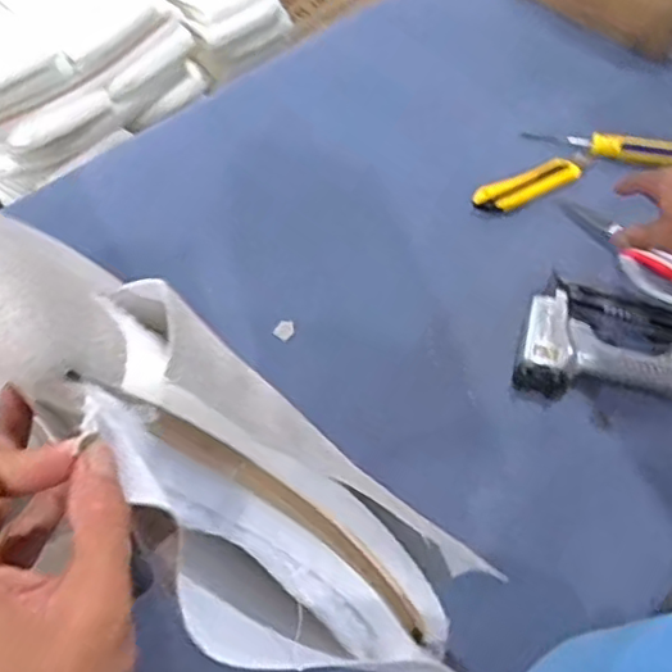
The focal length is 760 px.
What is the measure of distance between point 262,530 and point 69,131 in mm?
1223

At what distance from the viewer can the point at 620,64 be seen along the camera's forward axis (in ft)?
3.172

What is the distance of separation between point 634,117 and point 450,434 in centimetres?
47.1

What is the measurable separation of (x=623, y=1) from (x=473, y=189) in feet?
1.186

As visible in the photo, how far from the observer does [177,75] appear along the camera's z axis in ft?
4.944

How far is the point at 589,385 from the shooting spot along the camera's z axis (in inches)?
29.67

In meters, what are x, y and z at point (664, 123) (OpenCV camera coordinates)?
(0.402, -0.259, 0.889)

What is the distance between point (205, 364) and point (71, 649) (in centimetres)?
11.8

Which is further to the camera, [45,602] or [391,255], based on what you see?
[391,255]

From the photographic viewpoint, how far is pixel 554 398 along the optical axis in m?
0.753

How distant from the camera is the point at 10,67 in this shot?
4.322ft

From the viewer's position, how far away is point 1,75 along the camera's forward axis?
130.7cm

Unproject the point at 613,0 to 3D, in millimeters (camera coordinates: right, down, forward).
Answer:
(375, -452, 971)

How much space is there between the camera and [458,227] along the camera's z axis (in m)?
0.856

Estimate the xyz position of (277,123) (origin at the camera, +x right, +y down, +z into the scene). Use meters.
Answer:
(-0.071, -0.260, 0.909)

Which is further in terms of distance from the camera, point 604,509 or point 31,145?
point 31,145

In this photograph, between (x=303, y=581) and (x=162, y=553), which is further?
(x=303, y=581)

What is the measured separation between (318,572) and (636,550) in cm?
39.7

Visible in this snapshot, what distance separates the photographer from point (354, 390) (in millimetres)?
750

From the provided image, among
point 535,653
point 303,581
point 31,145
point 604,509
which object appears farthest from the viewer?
point 31,145

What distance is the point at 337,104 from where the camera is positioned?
927 millimetres

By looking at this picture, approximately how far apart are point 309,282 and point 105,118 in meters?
0.831

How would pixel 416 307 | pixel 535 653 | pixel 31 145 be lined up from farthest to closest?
pixel 31 145 > pixel 416 307 > pixel 535 653
